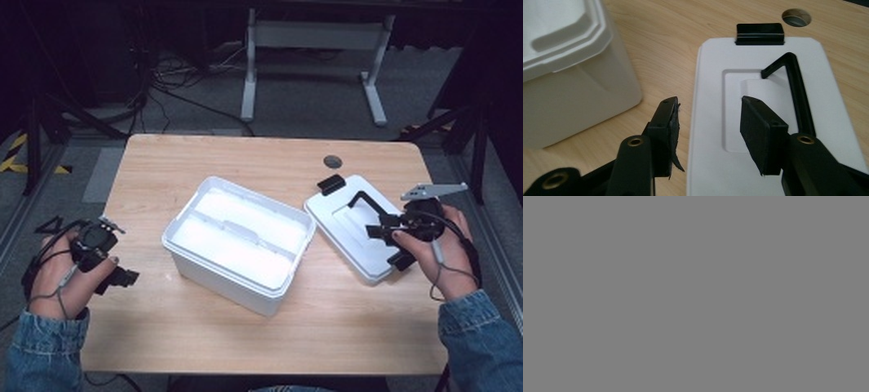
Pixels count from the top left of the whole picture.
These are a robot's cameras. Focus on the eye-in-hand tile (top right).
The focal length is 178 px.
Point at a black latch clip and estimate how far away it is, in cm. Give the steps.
Location: (760, 33)
Opposite edges: (736, 35), (783, 33)
Size in the image = √((783 − 736)² + (35 − 33)²) = 47 px
Actual size ≈ 6.5 cm
Distance from the camera = focal length × actual size ÷ size in the image = 178 × 6.5 ÷ 47 = 24.6 cm
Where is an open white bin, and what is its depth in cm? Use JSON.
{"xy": [572, 82], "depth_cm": 16.7}
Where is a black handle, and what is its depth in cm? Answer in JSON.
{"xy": [801, 94], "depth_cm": 14.6}
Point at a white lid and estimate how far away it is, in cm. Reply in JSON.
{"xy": [751, 61], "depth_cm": 24.6}
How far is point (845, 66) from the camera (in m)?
0.258
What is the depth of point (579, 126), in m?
0.228
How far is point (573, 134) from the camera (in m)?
0.243
